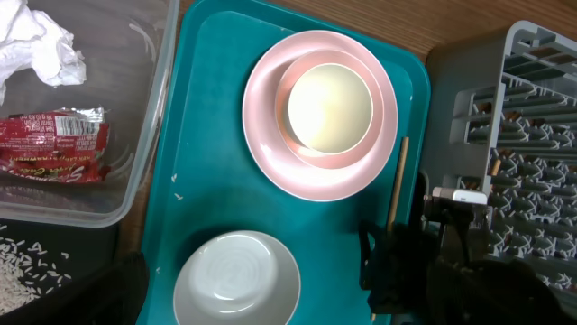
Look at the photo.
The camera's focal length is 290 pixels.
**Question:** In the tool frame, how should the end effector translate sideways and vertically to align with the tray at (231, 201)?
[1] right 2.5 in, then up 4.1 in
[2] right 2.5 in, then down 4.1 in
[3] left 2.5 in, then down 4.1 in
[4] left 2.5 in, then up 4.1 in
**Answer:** 3

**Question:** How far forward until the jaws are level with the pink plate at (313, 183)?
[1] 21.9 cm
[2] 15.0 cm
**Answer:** 1

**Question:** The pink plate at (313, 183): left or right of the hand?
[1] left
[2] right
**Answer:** 2

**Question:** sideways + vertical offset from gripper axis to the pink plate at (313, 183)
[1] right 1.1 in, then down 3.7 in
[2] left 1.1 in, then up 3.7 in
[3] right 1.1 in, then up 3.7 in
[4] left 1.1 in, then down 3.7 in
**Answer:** 1

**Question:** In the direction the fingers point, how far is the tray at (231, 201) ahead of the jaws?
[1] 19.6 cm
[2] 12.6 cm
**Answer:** 1

